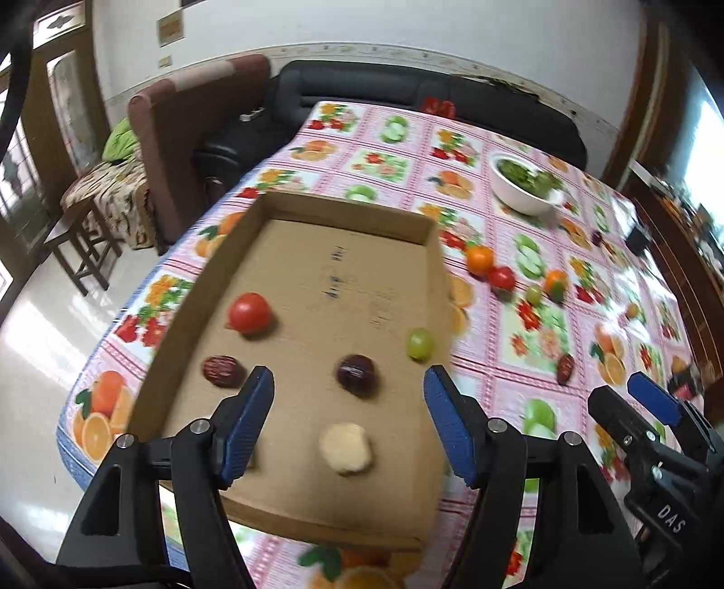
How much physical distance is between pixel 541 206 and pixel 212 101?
1.46 metres

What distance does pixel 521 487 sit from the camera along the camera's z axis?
0.05 m

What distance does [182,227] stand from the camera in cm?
123.7

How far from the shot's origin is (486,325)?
0.820ft

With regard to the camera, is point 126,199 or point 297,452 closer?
point 297,452

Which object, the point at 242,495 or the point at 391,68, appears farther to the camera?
the point at 391,68

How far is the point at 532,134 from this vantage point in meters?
1.06

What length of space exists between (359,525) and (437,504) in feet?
0.19

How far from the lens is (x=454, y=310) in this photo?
0.26 meters

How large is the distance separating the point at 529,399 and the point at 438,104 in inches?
53.41

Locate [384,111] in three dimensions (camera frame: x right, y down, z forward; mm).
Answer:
(74, -378, 476)

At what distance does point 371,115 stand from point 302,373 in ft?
1.67

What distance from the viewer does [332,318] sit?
0.24m

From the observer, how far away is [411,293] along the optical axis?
26.3 cm

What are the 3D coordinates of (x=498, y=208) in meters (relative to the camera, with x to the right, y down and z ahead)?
(0.235, -0.138, 0.376)

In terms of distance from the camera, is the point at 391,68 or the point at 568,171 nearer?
the point at 568,171

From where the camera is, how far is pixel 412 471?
6.48 inches

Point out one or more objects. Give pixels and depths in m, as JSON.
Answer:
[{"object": "cardboard tray", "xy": [421, 458], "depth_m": 0.168}]
